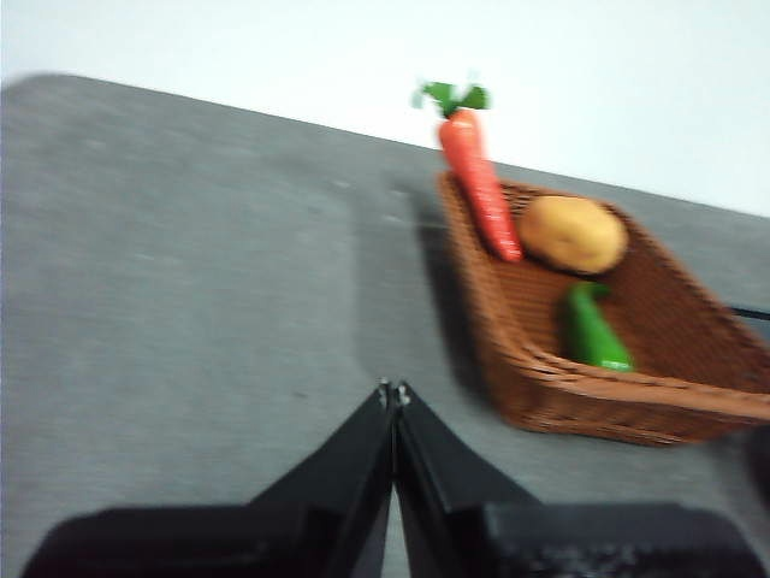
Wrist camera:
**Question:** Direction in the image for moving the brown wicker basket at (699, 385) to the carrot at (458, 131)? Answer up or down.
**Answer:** up

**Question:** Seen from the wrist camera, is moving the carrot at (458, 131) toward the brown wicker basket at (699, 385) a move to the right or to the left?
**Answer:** right

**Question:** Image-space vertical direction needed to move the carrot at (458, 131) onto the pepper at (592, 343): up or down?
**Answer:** down

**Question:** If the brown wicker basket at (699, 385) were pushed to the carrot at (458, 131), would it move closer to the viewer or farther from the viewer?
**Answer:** farther

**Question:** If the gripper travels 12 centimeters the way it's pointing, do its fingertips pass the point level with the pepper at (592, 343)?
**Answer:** nope

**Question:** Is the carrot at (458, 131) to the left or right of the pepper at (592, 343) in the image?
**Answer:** left

